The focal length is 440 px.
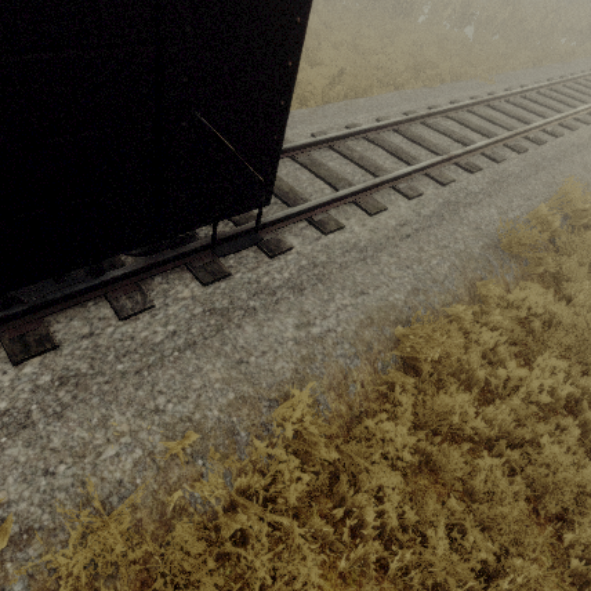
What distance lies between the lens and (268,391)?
463 centimetres

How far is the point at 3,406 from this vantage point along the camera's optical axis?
12.2ft

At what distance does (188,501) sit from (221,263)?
264 centimetres

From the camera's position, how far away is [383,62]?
547 inches

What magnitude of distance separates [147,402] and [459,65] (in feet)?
55.7

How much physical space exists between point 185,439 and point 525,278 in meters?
6.13

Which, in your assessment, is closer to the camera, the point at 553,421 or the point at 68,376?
the point at 68,376

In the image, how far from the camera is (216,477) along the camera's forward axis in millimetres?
4031

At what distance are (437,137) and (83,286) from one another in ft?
27.2

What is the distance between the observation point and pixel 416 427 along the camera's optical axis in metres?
5.31

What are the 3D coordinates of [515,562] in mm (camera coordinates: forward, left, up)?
(4042, -1785, -2168)

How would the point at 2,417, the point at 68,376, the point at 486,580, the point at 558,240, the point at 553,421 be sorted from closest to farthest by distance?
the point at 2,417, the point at 68,376, the point at 486,580, the point at 553,421, the point at 558,240

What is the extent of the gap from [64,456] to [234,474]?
4.85ft

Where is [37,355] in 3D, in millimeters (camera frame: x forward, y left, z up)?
(4059, 2442, -562)

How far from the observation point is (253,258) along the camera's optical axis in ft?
18.6

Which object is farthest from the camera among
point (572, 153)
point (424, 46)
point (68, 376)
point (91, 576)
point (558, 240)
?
point (424, 46)

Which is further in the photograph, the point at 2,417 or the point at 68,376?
the point at 68,376

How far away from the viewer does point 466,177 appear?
28.3ft

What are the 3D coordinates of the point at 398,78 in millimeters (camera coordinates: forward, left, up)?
(13207, -3116, 6663)

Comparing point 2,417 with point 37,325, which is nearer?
point 2,417

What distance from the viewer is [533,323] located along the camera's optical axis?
6.70 metres

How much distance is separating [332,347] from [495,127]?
8635mm

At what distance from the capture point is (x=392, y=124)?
948 cm
